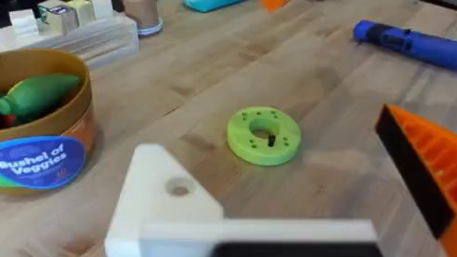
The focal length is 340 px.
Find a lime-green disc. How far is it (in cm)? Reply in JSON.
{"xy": [267, 149], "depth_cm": 38.0}
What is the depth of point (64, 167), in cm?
32.5
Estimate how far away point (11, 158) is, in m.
0.285
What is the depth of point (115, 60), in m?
0.547
